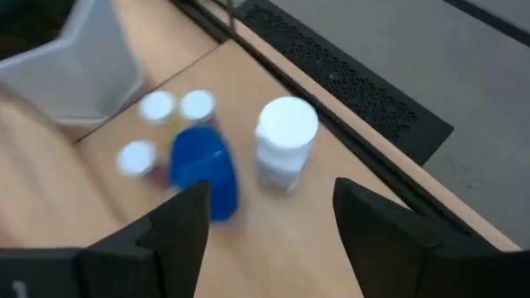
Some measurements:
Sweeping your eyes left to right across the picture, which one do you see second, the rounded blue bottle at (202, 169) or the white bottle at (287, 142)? the white bottle
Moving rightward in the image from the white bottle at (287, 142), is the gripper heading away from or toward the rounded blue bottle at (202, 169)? away from
